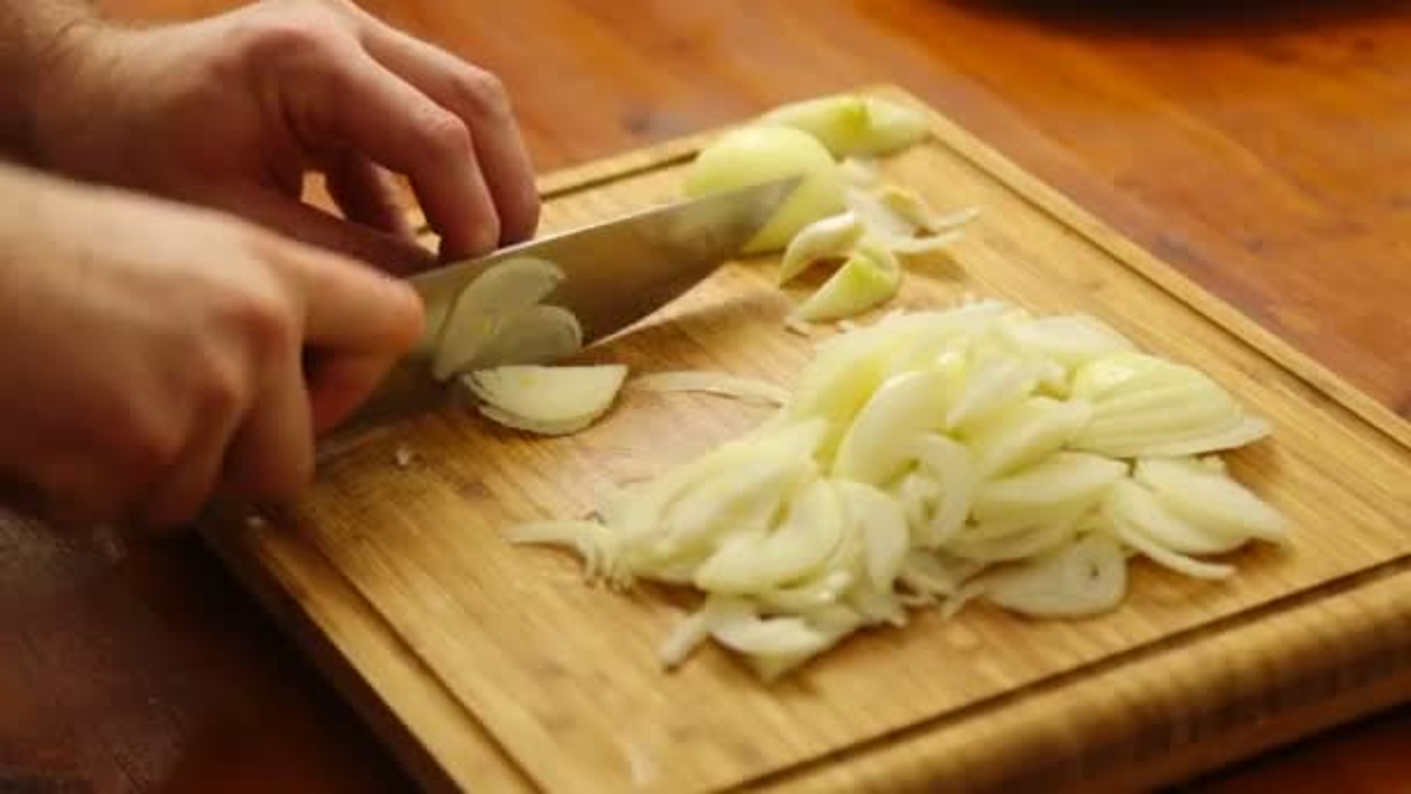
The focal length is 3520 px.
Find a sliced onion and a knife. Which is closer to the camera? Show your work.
Sliced onion: at (852, 124), depth ≈ 129.8 cm
Knife: at (590, 279), depth ≈ 116.7 cm
Compare the depths: 116.7 < 129.8
Answer: knife
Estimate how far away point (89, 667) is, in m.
1.063
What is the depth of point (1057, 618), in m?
1.048
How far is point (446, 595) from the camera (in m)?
1.061
